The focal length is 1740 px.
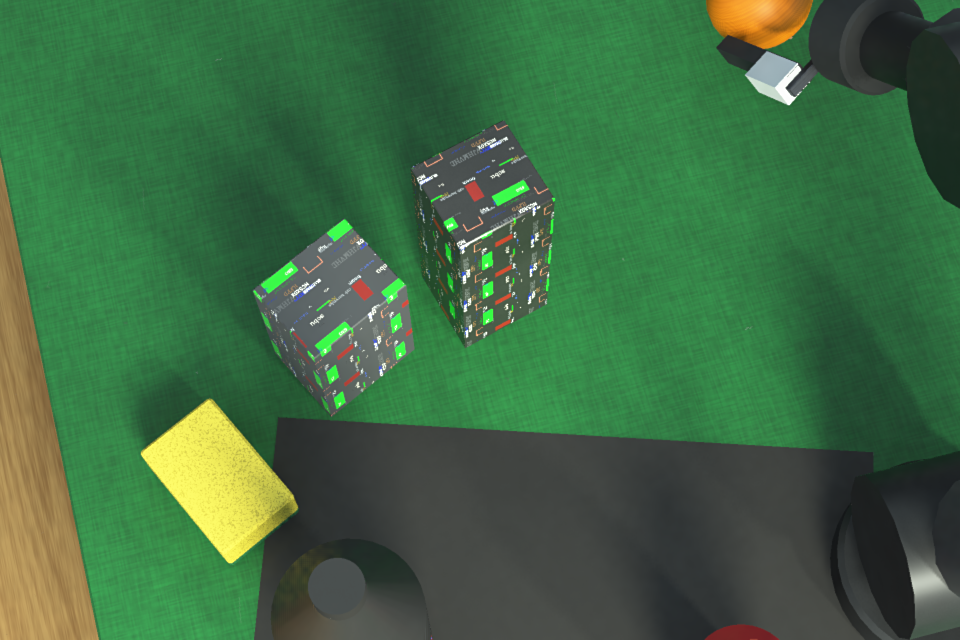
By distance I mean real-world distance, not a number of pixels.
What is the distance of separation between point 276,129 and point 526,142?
7.65 inches

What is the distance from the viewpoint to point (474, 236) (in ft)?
3.632

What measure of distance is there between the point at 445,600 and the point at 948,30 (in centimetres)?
51.2

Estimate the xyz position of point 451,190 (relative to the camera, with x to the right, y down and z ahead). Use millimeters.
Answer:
(-18, -83, 1119)

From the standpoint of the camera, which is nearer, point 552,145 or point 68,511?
point 552,145

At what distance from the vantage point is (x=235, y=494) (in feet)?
3.948

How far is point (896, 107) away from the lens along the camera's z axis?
1.349m

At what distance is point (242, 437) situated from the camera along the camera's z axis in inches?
47.98

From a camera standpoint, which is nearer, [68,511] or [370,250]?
[370,250]

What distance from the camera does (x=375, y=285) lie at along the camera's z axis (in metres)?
1.162

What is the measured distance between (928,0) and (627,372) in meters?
0.399

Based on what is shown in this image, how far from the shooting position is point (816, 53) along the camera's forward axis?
118.6cm

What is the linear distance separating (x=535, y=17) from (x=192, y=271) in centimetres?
33.9

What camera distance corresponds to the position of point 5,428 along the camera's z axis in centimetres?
201.7

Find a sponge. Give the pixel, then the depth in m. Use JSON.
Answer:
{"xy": [220, 481], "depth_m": 1.207}

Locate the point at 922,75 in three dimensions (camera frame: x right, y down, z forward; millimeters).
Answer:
(270, -149, 1058)

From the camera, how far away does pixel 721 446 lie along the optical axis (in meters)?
1.254

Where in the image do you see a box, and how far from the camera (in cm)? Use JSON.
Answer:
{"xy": [337, 316], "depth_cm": 115.4}

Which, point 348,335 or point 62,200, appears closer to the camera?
point 348,335
